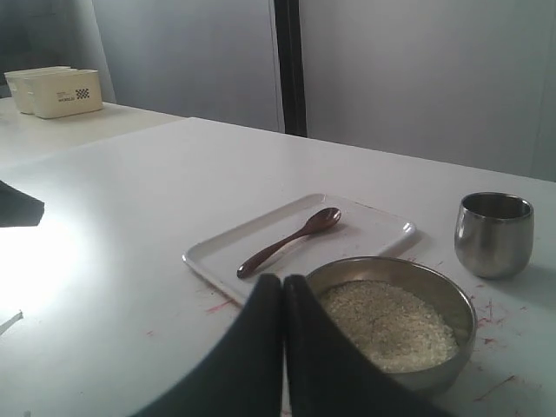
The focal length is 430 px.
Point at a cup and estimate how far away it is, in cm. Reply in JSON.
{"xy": [494, 233], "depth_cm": 43.6}
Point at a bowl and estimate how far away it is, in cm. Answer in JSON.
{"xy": [452, 301], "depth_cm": 34.3}
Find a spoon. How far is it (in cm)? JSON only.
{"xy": [292, 238], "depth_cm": 55.1}
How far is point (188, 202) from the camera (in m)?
0.722
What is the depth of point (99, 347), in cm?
40.5
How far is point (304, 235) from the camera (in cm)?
57.2
